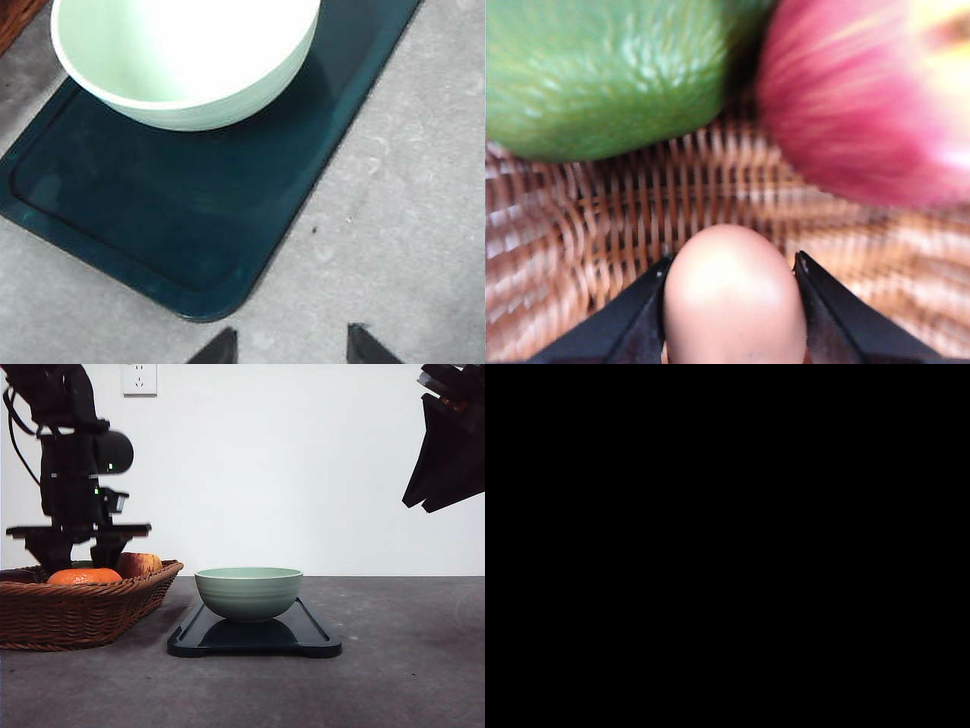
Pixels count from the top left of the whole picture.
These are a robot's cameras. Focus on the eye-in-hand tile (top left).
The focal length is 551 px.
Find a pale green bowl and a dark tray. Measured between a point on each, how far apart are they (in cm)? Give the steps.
Pale green bowl: pixel (185, 20), depth ≈ 31.8 cm
Dark tray: pixel (171, 215), depth ≈ 28.6 cm
Difference across the image ≈ 11.2 cm
Depth difference = 31.8 − 28.6 = 3.2 cm
Straight-line distance = √(difference across the image² + depth difference²) = √(11.2² + 3.2²) = 11.6 cm
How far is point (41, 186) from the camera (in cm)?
30.4
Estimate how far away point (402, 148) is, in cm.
28.8
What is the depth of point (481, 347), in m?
0.244
